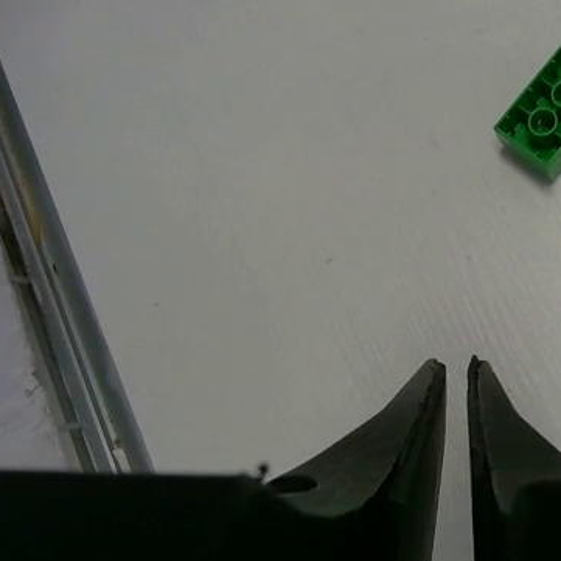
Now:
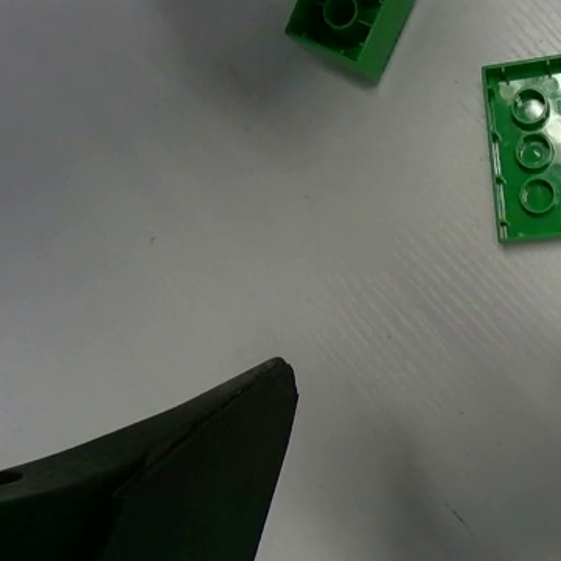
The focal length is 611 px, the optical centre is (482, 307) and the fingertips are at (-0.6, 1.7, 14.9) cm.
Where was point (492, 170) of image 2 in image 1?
out of view
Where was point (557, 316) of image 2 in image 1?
out of view
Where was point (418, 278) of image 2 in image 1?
[547, 348]
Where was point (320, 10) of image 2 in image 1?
[527, 117]
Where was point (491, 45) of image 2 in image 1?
out of view
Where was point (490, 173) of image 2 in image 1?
out of view
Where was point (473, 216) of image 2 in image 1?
out of view
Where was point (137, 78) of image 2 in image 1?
[357, 131]
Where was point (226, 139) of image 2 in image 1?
[415, 196]
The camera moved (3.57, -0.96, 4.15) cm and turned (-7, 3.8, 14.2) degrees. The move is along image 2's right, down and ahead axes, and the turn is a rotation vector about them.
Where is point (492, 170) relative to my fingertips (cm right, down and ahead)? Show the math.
In image 1: out of view, so can't triangulate
Depth by eye ≈ 22.1 cm
Right of the camera = (x - centre x) × depth / focal length = (492 - 482) × 22.1 / 611 = 0.4 cm
Down from the camera = (y - centre y) × depth / focal length = (170 - 307) × 22.1 / 611 = -5.0 cm
Offset = (right, down, depth) - fingertips = (0.4, -5.0, 22.1) - (-0.6, 1.7, 14.9) = (1.0, -6.7, 7.2) cm
If I closed now, would that point be between the fingertips? no
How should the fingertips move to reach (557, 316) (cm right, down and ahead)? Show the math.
In image 1: out of view, so can't triangulate
Depth by eye ≈ 23.0 cm
Right of the camera = (x - centre x) × depth / focal length = (557 - 482) × 23.0 / 611 = 2.8 cm
Down from the camera = (y - centre y) × depth / focal length = (316 - 307) × 23.0 / 611 = 0.3 cm
Offset = (right, down, depth) - fingertips = (2.8, 0.3, 23.0) - (-0.6, 1.7, 14.9) = (3.4, -1.4, 8.1) cm
If I closed now, would that point be between the fingertips? no
